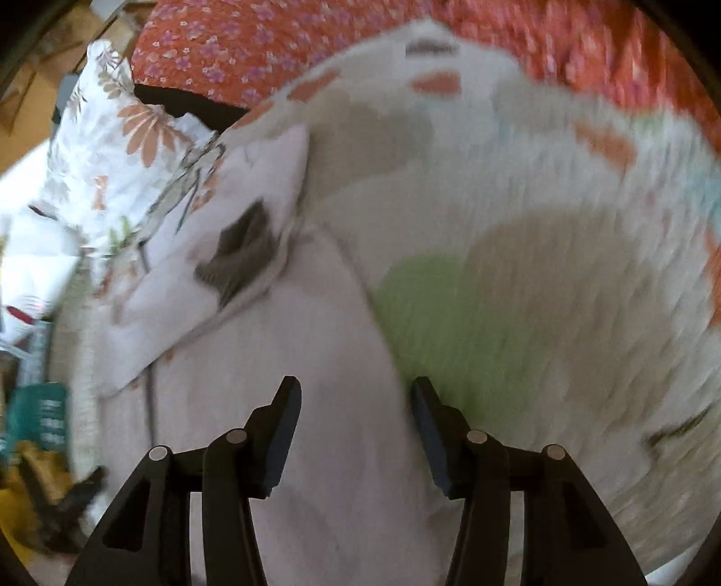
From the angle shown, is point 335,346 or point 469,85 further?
point 469,85

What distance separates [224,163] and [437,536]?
39.8 centimetres

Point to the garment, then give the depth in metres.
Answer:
(288, 360), 0.151 metres

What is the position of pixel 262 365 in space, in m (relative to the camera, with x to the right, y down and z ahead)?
(-0.056, 0.033, 0.157)

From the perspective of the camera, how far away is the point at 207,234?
0.766 ft

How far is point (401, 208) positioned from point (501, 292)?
8.3 centimetres

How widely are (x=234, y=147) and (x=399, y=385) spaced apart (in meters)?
0.37

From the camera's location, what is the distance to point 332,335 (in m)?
0.15

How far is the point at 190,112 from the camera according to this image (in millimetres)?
349

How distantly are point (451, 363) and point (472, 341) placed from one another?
0.048 ft

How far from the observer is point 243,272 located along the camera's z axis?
176mm

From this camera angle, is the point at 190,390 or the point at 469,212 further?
the point at 190,390

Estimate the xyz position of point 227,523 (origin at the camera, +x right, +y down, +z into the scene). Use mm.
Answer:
(-29, 47, 43)

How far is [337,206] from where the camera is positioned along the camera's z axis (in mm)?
190

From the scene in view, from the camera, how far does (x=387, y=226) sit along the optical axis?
0.543 feet

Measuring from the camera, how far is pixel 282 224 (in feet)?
0.61

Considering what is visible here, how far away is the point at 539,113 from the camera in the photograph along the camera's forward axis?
5.69 inches
